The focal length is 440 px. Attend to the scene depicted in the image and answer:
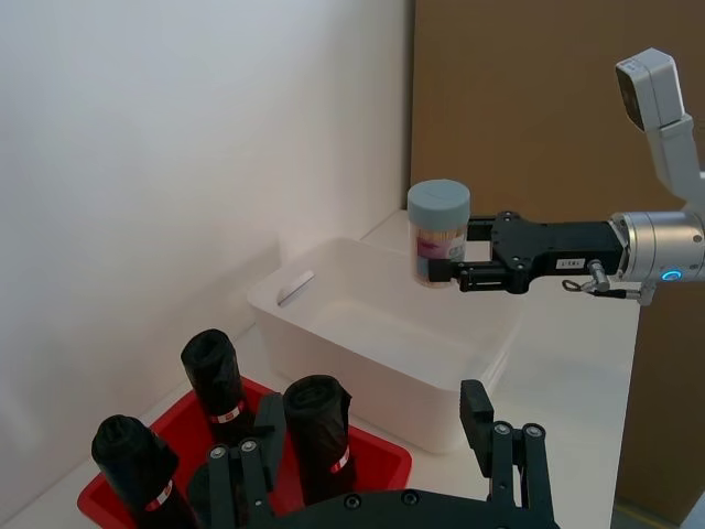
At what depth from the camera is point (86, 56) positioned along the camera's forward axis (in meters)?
0.381

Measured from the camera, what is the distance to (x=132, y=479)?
31.4cm

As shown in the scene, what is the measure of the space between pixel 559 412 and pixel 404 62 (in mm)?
689

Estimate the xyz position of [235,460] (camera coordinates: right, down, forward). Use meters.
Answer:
(-0.044, 0.074, 0.158)

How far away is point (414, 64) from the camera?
2.805 feet

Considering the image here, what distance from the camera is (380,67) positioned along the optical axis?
79.5 centimetres

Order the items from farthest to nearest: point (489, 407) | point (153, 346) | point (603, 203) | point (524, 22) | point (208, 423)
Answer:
point (603, 203), point (524, 22), point (153, 346), point (208, 423), point (489, 407)

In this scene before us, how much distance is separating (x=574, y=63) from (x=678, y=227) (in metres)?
0.500

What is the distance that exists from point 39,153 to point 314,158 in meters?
0.393

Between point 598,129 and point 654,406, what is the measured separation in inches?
23.28

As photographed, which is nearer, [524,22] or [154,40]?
[154,40]

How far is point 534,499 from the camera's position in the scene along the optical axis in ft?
0.454

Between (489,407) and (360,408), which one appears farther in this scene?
(360,408)

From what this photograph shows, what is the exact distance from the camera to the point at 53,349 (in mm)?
417

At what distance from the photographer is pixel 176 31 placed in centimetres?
44.6

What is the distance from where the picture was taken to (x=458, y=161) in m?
0.885

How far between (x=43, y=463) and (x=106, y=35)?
422mm

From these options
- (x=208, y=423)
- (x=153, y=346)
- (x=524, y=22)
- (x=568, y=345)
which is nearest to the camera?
(x=208, y=423)

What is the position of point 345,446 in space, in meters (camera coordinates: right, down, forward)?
(-0.007, 0.155, 0.356)

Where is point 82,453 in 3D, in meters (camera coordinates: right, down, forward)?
(-0.298, 0.213, 0.470)

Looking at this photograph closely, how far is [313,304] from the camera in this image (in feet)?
2.145

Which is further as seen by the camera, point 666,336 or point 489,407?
point 666,336

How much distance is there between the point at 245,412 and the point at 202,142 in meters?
0.307
